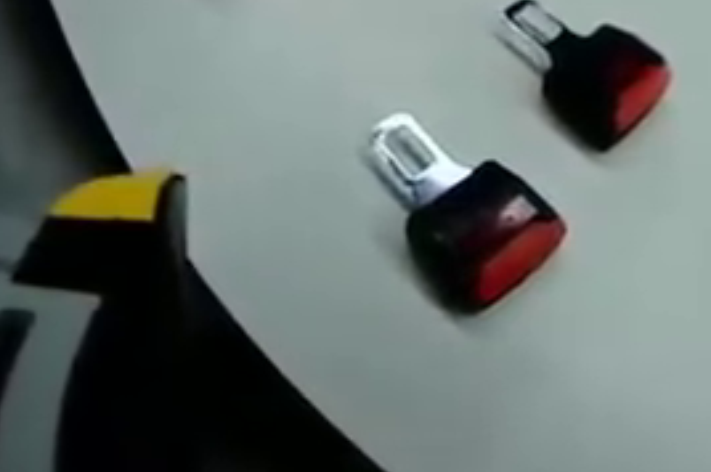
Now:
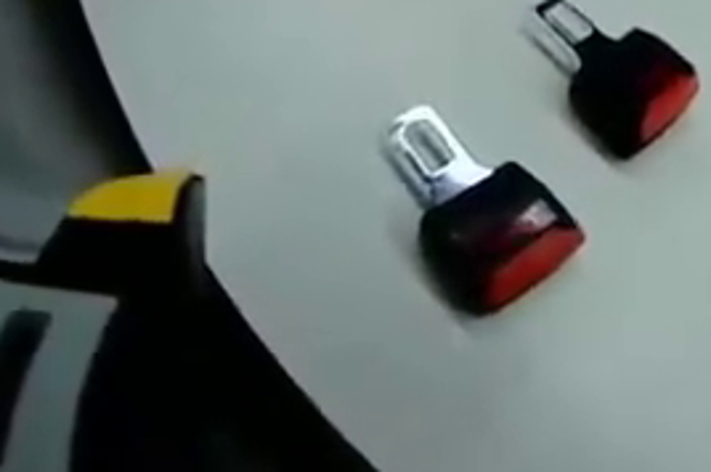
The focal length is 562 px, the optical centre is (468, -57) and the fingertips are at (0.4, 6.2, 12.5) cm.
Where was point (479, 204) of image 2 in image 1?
[460, 204]
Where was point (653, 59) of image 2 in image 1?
[623, 53]
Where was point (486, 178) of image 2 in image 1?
[466, 178]
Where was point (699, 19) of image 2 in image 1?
[668, 12]
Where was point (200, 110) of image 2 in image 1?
[183, 130]
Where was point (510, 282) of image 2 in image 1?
[498, 278]
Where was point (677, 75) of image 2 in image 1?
[648, 66]
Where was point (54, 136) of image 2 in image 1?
[40, 160]
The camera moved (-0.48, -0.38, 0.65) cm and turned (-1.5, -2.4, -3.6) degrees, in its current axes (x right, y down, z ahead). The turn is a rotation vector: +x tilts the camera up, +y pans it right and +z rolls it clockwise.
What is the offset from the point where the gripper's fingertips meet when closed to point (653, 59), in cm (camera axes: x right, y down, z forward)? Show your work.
Match in image 1: (623, 53)
Lens distortion: too large to triangulate
Depth ≈ 24.3 cm
Right of the camera ≈ 8.5 cm
Down from the camera ≈ 5.3 cm
From the fingertips = (right, down, depth) - fingertips = (8.5, 5.3, 24.3) - (0.4, 6.2, 12.5) = (8.1, -0.9, 11.8) cm
Is that point where the fingertips would close? no
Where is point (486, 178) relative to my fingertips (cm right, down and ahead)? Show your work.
Match in image 1: (466, 178)
Lens distortion: significant, but it mostly cancels in the depth
With the camera's turn undone = (466, 178) rotated by (1.5, 2.4, 3.6) degrees = (475, 161)
Disparity in y = 161 - 178 = -17 px
Pixels from centre = 161 - (-57) = 218 px
Depth = (focal length × move down - pixels from centre × move ahead) / disparity = (562 × (-0.38) - 218 × 0.65) / (-17) = (-213.56 - 141.7) / (-17) = -355.26 / (-17) = 20.9 cm
Right of the camera ≈ 0.7 cm
Down from the camera ≈ 9.3 cm
From the fingertips = (right, down, depth) - fingertips = (0.7, 9.3, 20.9) - (0.4, 6.2, 12.5) = (0.3, 3.1, 8.4) cm
Is that point where the fingertips would close? no
